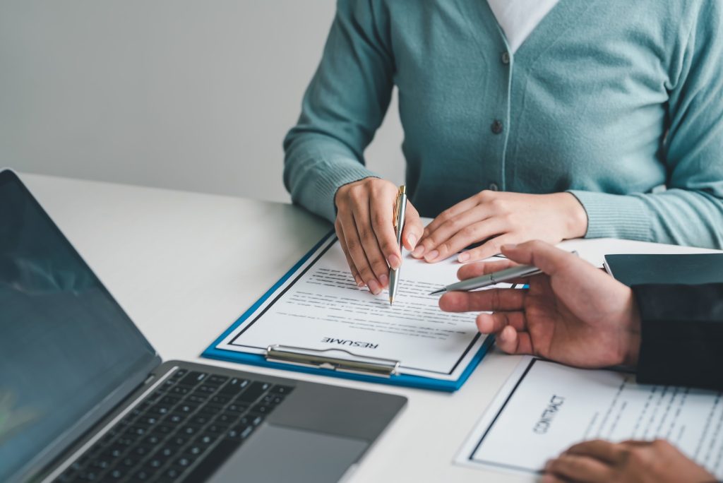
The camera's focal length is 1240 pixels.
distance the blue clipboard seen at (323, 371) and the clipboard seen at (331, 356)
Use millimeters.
17 mm
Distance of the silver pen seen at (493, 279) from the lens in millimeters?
1131 mm
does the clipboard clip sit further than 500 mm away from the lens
yes
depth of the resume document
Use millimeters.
1175 mm
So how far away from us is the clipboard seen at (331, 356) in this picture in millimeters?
1100 mm
